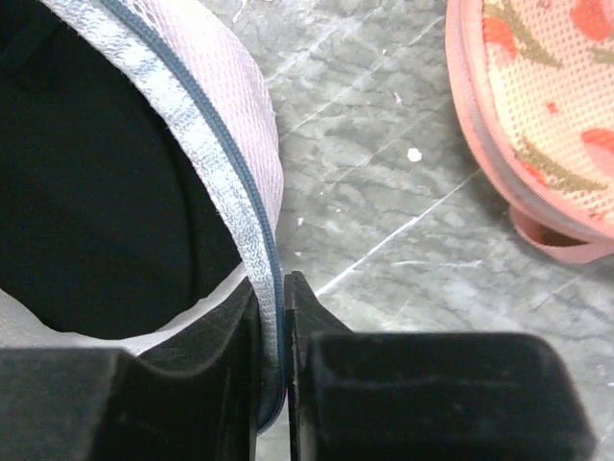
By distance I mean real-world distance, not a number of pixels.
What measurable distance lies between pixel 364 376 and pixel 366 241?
0.19m

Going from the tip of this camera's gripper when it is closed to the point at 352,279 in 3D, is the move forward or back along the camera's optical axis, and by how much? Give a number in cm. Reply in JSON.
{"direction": "forward", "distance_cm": 7.8}

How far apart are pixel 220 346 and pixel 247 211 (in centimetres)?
3.1

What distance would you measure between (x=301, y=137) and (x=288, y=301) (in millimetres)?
126

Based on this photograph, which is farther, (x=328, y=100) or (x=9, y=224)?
(x=328, y=100)

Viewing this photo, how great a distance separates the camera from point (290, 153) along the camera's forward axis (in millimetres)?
221

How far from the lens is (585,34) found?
17.9cm

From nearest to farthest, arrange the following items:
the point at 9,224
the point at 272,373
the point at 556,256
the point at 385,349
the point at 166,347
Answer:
the point at 385,349 < the point at 166,347 < the point at 272,373 < the point at 9,224 < the point at 556,256

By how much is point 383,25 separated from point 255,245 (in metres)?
0.16

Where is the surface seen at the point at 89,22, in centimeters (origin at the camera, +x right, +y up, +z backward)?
(-4.4, 4.2, -8.2)

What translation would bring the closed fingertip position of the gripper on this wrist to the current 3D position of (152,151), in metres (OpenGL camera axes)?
(-0.048, 0.048, -0.007)

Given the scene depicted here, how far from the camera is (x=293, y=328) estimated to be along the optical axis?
0.10 meters

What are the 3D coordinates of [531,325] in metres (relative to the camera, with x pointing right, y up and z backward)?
(0.118, -0.050, -0.223)

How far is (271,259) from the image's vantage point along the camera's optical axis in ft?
0.33

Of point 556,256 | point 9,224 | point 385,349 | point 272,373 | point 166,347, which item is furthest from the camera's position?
point 556,256

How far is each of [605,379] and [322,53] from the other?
0.744ft

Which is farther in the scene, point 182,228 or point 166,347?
point 182,228

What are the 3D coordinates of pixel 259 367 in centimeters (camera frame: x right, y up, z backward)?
(-1.3, -3.6, -11.0)

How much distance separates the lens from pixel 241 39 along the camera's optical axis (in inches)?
8.47

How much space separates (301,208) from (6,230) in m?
0.13

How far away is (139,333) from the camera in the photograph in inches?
6.93

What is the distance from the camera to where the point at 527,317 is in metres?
0.22

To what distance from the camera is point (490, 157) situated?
0.18 meters

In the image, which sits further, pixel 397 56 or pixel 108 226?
pixel 397 56

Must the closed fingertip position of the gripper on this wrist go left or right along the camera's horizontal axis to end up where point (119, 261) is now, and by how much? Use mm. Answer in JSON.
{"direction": "left", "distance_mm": 67}

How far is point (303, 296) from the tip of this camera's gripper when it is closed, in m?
0.04

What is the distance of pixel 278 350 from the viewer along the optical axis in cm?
10.5
